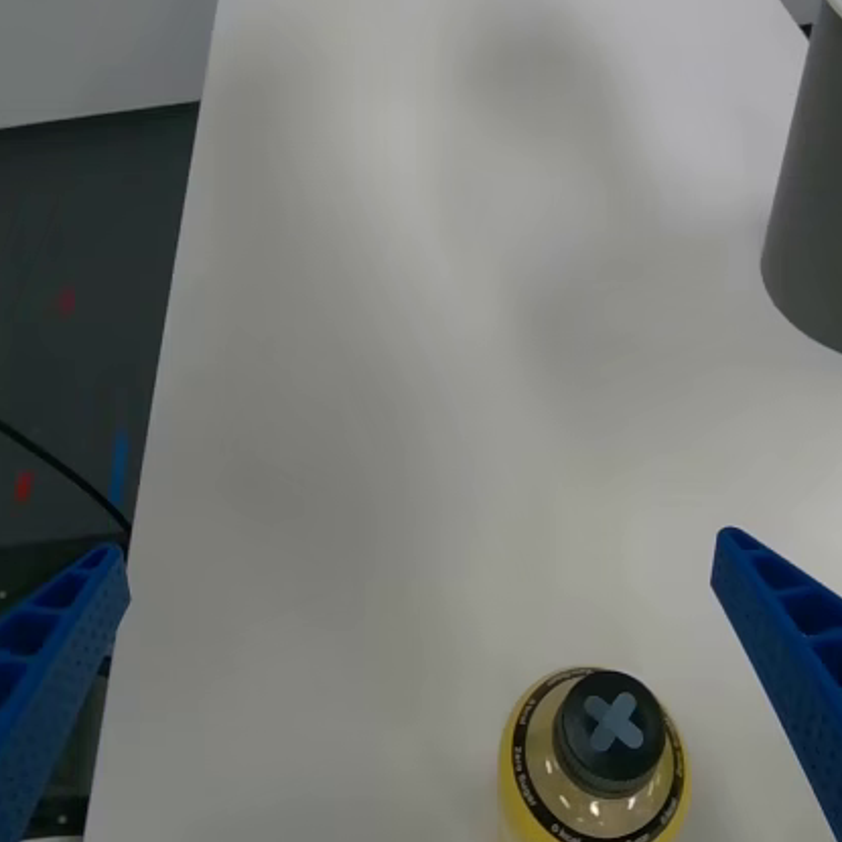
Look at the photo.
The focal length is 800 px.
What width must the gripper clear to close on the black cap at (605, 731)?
about 1.1 inches
